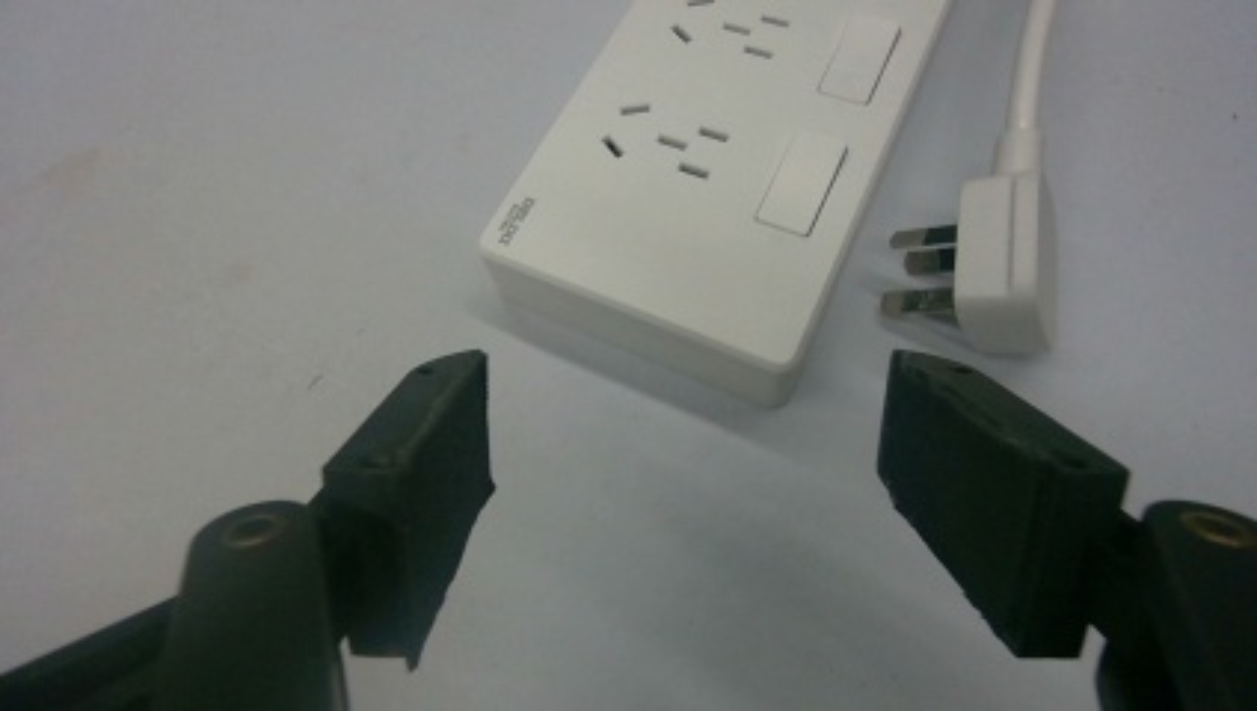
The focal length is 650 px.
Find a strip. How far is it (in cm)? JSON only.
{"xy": [712, 194], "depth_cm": 16.3}
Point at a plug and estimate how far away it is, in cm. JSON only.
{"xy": [991, 250], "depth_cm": 13.8}
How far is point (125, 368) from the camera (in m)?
0.194
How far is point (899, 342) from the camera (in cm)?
16.7
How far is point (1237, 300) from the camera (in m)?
0.160
